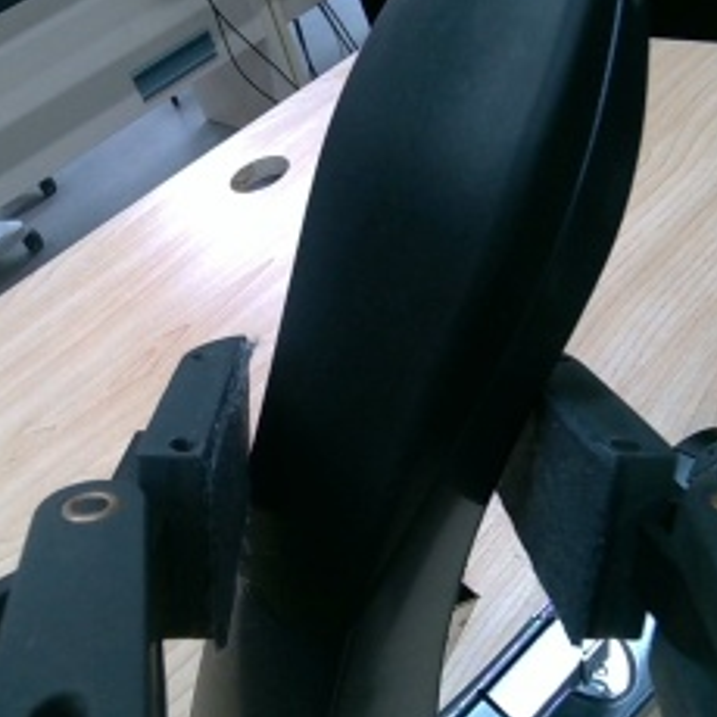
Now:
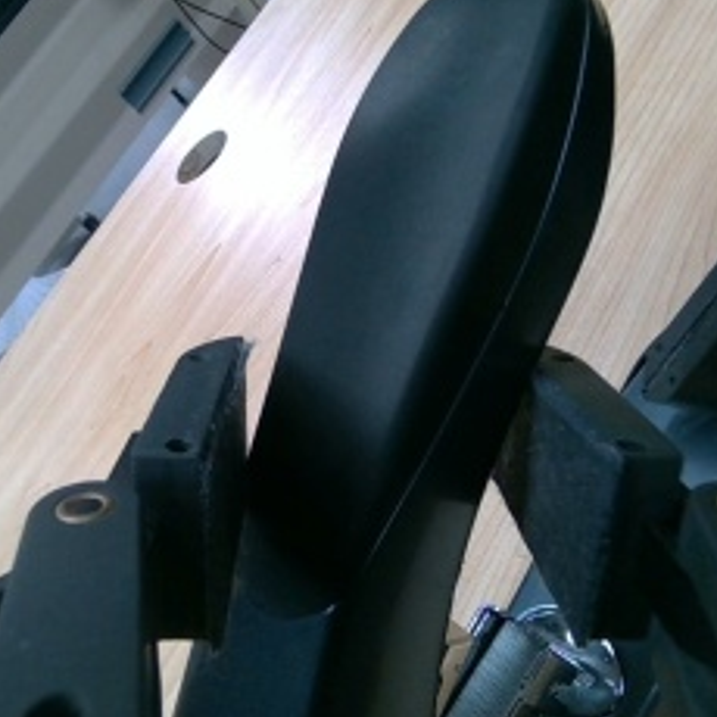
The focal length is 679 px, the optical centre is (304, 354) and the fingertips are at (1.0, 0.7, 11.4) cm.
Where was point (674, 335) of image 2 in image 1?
out of view
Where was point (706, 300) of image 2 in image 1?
out of view
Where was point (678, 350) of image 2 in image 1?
out of view
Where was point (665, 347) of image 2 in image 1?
[716, 453]
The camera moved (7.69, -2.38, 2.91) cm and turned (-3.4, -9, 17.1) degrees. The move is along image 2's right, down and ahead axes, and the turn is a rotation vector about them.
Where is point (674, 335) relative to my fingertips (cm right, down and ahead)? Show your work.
Match in image 1: out of view, so can't triangulate
Estimated depth ≈ 16.0 cm
Right of the camera = (x - centre x) · depth / focal length = (674 - 304) · 16.0 / 679 = 8.7 cm
Down from the camera = (y - centre y) · depth / focal length = (335 - 354) · 16.0 / 679 = -0.4 cm
Offset = (right, down, depth) - fingertips = (8.7, -0.4, 16.0) - (1.0, 0.7, 11.4) = (7.7, -1.1, 4.6) cm
Between the fingers? no
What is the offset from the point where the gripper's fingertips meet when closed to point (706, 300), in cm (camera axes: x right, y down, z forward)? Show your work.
Match in image 1: out of view, so can't triangulate
Estimated depth ≈ 15.1 cm
Right of the camera = (x - centre x) · depth / focal length = (706 - 304) · 15.1 / 679 = 8.9 cm
Down from the camera = (y - centre y) · depth / focal length = (300 - 354) · 15.1 / 679 = -1.2 cm
Offset = (right, down, depth) - fingertips = (8.9, -1.2, 15.1) - (1.0, 0.7, 11.4) = (7.9, -1.9, 3.7) cm
Between the fingers? no
